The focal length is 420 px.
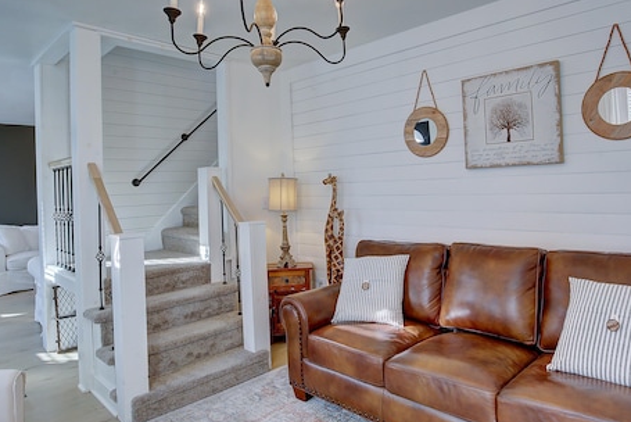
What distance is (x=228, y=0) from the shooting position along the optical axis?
2.73m

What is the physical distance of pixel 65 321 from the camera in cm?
407

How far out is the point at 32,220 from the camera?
25.6 ft

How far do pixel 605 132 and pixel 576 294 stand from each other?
995mm

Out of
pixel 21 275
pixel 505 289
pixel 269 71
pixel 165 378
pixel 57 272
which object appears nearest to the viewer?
pixel 269 71

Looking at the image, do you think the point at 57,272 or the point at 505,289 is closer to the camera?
the point at 505,289

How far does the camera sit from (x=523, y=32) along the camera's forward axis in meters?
2.69

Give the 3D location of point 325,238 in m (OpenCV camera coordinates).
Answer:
(0.10, 0.24, 3.86)

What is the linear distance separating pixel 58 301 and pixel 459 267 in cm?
354

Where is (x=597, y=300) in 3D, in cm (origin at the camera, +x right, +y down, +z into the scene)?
(138, 43, 201)

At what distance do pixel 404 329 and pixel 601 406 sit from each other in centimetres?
117

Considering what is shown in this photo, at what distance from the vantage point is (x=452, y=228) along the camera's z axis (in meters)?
3.15

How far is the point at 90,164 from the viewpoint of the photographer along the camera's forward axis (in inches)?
125

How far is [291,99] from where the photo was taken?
14.3 ft

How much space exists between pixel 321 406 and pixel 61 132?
337 cm

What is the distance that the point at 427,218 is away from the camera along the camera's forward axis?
10.8 ft

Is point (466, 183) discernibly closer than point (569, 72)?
No

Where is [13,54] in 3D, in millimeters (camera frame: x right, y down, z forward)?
(-2650, -1381, 3839)

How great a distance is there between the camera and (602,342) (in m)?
1.89

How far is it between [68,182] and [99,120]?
28.6 inches

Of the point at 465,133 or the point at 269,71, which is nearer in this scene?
the point at 269,71

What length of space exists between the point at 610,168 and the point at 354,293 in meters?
1.75

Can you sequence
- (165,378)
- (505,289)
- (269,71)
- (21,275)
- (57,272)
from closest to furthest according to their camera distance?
(269,71)
(505,289)
(165,378)
(57,272)
(21,275)
